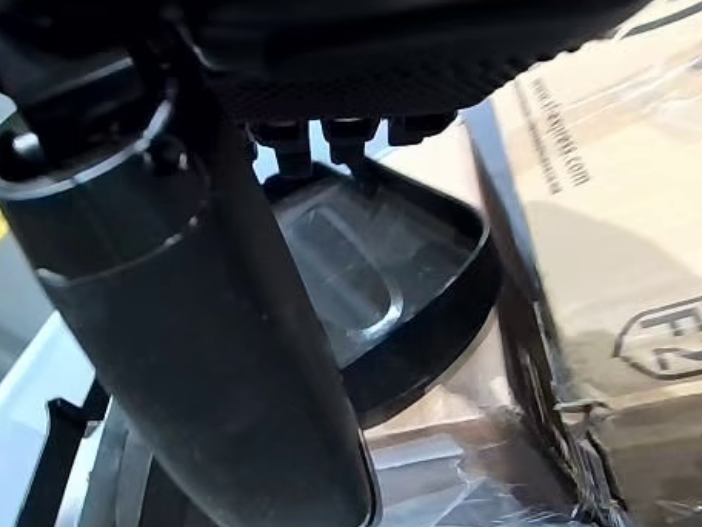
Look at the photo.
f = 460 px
Query: From where the camera is, is the spot at pixel x=478, y=372 the more distant one compared to the spot at pixel x=322, y=449?
Result: yes
Query: Could you check which is nearer to the camera, the spot at pixel x=11, y=393 or the spot at pixel x=194, y=443?
Result: the spot at pixel x=194, y=443
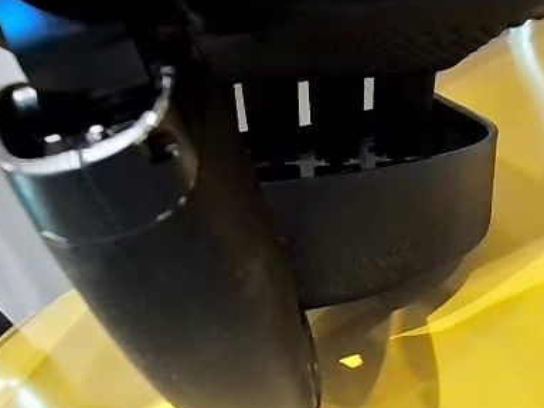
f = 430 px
Query: From where the camera is, is the spot at pixel x=306, y=223 the more distant one compared to the spot at pixel x=289, y=17?
Result: yes
Query: Could you check which is nearer to the camera, the spot at pixel x=238, y=189 or the spot at pixel x=434, y=383?
Result: the spot at pixel x=238, y=189
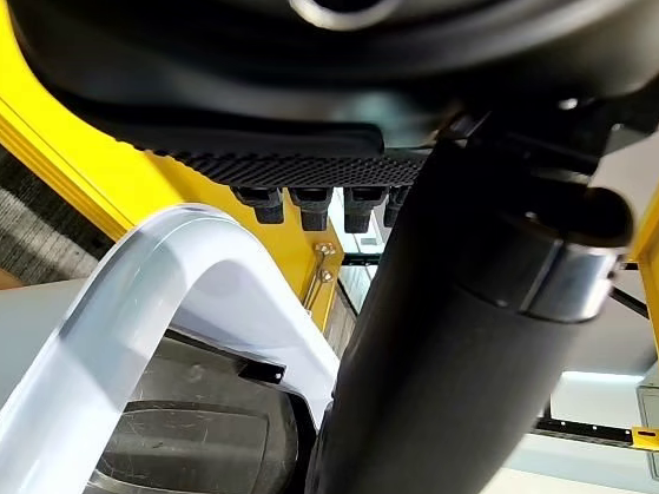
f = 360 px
Query: From where the camera is, is the spot at pixel x=254, y=177 the more distant one compared to the spot at pixel x=559, y=41?
Result: yes
Query: Could you check which is nearer to the camera, the spot at pixel x=179, y=287 or the spot at pixel x=296, y=322?
Result: the spot at pixel x=179, y=287
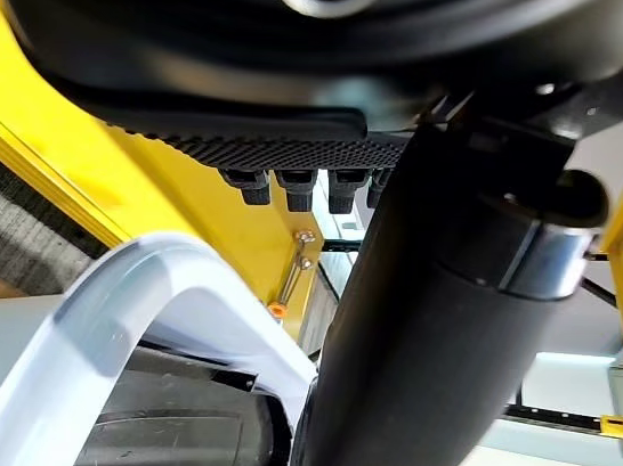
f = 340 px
Query: From where the camera is, is the spot at pixel x=375, y=325 the more distant one compared to the spot at pixel x=261, y=158?
Result: no
Query: Could you check which is nearer to the camera, the spot at pixel x=127, y=229 or the spot at pixel x=98, y=267?
Result: the spot at pixel x=98, y=267
